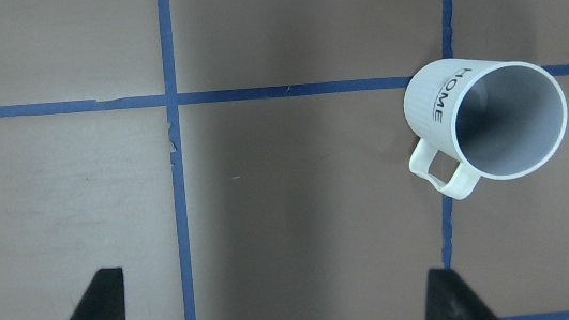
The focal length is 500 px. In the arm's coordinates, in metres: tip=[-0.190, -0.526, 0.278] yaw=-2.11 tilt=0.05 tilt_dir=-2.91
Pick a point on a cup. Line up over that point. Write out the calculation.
Cup: pixel (495, 116)
Where the gripper would land: (237, 125)
Error right in the picture ≈ 0.213 m
Error up in the picture ≈ 0.010 m
Picture right, in the arm's axes = (cos(yaw), sin(yaw)) = (cos(-2.11), sin(-2.11)) = (-0.513, -0.858)
Picture up, in the arm's axes = (-sin(yaw), cos(yaw)) = (0.858, -0.513)
Move = error right × picture right + error up × picture up = 0.213 × (-0.513, -0.858) + 0.010 × (0.858, -0.513) = (-0.101, -0.188) m
New position = tip + move = (-0.190, -0.526) + (-0.101, -0.188) = (-0.291, -0.714) m
Distance to move = √((-0.101)² + (-0.188)²) = 0.213 m
Lined up to begin with (within 0.02 m)? 0.213 ≥ 0.02, so no
